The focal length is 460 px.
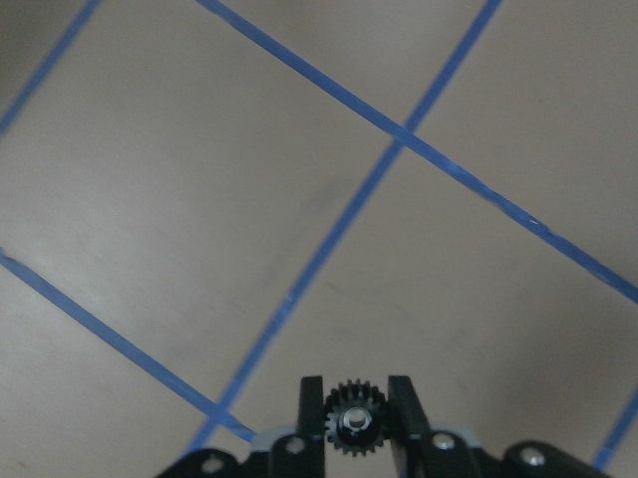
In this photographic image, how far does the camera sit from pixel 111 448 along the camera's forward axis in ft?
1.07

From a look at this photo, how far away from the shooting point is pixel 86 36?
0.34 meters

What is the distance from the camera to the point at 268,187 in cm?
33.7

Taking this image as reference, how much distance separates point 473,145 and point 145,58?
250 millimetres

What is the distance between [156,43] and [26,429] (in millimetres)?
295

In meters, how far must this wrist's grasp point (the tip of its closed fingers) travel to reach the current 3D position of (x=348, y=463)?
0.19

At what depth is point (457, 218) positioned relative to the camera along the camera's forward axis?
33.5cm

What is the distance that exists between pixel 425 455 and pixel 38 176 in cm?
34.0

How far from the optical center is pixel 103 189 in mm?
337

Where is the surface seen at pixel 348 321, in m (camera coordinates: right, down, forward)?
(0.019, 0.059, 0.331)

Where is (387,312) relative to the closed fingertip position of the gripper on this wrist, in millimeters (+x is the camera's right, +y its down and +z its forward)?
(35, -5, 171)

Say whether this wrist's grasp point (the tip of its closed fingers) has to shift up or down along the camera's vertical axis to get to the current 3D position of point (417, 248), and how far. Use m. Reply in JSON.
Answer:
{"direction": "up", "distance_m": 0.051}

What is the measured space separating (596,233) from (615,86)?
4.35 inches

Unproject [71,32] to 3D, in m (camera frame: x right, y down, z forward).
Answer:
(-0.186, -0.154, 0.344)

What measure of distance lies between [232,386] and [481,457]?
25.0 centimetres

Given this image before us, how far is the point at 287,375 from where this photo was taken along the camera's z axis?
12.94 inches

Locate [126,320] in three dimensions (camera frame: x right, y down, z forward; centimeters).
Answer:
(-13.9, 5.8, 33.2)

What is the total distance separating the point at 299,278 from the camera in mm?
333

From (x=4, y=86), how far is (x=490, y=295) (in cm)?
38.8

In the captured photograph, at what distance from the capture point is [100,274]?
334 mm

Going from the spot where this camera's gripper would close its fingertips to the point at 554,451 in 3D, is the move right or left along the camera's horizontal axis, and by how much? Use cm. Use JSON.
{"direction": "right", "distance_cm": 4.2}

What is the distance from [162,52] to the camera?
13.50 inches
